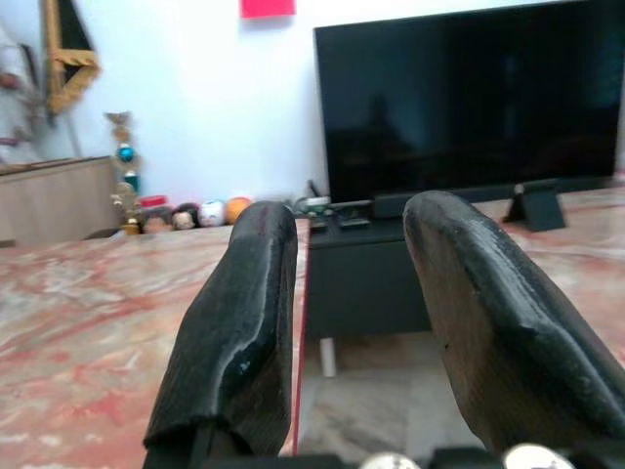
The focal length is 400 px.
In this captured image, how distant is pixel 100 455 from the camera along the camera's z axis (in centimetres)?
27.5

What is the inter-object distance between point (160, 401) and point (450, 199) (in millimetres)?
73

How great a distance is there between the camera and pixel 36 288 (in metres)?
0.644

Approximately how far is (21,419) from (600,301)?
550 mm

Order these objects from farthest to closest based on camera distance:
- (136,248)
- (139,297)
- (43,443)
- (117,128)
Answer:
(117,128) → (136,248) → (139,297) → (43,443)

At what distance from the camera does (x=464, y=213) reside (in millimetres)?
80

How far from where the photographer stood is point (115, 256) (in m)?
0.788

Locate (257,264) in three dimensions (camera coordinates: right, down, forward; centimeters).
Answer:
(-0.9, 0.6, 6.8)

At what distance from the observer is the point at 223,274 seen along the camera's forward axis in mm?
68

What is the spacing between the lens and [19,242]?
105.0cm

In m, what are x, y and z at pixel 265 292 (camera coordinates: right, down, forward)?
(-0.007, 0.010, 0.062)

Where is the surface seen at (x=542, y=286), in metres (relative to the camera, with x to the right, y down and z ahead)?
(0.037, 0.009, 0.062)

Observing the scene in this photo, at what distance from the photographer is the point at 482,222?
0.077 metres

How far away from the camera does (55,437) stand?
0.299 metres

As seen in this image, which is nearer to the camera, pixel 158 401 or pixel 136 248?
pixel 158 401

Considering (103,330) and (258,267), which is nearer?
(258,267)

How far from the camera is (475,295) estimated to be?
64 millimetres

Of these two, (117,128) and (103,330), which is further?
(117,128)

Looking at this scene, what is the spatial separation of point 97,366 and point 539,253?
56.8cm

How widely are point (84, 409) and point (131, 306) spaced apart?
8.56 inches

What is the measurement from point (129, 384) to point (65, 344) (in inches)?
5.65

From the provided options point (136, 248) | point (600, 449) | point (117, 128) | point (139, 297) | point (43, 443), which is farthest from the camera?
point (117, 128)

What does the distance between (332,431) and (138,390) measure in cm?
100.7
